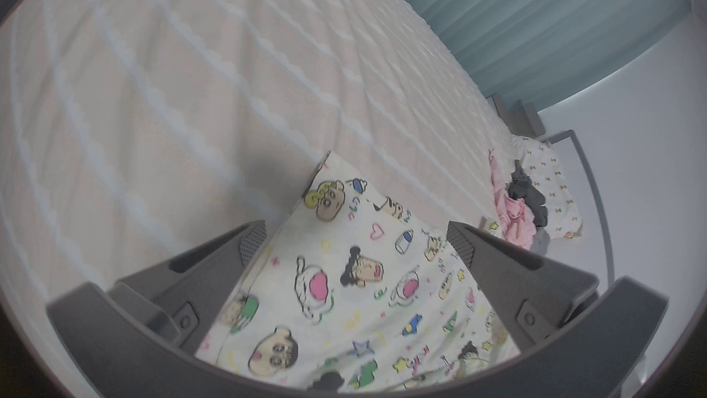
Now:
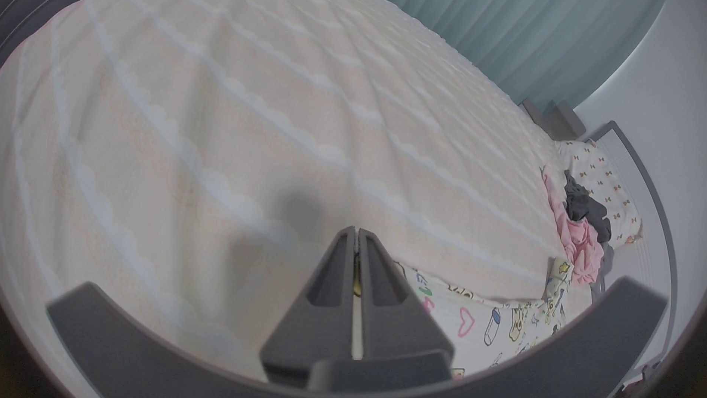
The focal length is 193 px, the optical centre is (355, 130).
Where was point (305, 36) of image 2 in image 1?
[314, 11]
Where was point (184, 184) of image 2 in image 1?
[241, 103]
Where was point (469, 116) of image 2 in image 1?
[432, 94]
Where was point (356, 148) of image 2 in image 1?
[344, 97]
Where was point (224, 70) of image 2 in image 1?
[259, 32]
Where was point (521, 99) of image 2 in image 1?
[492, 92]
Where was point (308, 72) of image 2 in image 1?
[316, 41]
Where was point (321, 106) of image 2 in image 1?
[324, 67]
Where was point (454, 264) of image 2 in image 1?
[399, 184]
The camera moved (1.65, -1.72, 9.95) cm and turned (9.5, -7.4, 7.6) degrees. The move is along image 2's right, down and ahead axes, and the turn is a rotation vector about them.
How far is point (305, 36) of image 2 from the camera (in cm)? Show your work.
Same point in image 1: (314, 11)
Lens distortion: too large to triangulate
Depth by eye ≈ 26.3 cm
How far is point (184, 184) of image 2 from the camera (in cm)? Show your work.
Same point in image 1: (241, 103)
Lens distortion: too large to triangulate
Depth by eye ≈ 9.8 cm
